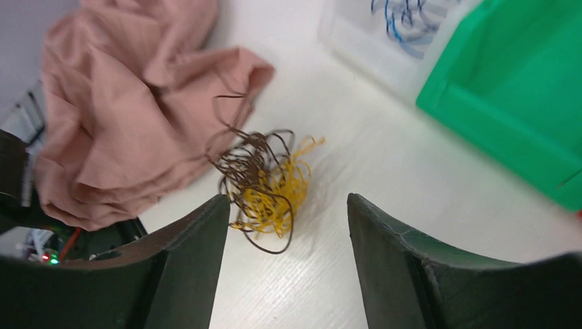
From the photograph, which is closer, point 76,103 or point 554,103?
point 554,103

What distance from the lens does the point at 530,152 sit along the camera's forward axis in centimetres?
18.4

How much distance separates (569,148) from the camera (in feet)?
0.68

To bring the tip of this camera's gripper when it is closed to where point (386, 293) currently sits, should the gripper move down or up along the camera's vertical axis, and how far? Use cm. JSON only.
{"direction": "down", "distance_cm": 2.2}

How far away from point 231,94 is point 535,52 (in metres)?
0.28

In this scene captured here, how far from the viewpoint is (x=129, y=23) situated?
380mm

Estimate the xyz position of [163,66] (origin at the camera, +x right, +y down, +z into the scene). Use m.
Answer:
(-0.134, -0.105, 0.314)

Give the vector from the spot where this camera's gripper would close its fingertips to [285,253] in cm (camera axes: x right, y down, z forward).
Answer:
(-0.2, 6.0, 10.9)

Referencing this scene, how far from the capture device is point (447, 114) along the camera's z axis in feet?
0.71

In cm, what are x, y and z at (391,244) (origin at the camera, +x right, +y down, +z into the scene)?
(2.9, 2.3, 8.5)

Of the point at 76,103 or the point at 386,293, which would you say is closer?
the point at 386,293

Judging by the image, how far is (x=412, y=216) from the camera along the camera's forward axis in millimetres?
231

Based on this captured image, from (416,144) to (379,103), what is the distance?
0.05 metres

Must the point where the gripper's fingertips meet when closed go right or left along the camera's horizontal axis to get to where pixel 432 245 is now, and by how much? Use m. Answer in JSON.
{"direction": "right", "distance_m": 0.042}

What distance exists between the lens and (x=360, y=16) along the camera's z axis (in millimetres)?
281

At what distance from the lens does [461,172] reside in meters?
0.23

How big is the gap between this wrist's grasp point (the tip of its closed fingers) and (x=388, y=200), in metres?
0.12

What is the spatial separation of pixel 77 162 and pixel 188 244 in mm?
334

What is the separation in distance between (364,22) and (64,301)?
0.31m

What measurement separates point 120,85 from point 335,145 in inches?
10.36

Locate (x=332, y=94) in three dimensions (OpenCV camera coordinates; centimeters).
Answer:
(4.3, -7.1, 29.5)

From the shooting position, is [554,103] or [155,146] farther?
[155,146]

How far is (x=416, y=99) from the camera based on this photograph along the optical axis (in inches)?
9.04

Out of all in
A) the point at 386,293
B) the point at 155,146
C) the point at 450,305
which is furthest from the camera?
the point at 155,146

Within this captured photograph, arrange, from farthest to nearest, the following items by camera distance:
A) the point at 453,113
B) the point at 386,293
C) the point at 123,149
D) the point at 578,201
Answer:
the point at 123,149 > the point at 453,113 > the point at 578,201 > the point at 386,293

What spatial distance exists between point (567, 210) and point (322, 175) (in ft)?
0.55

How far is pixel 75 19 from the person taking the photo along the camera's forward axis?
0.38 metres
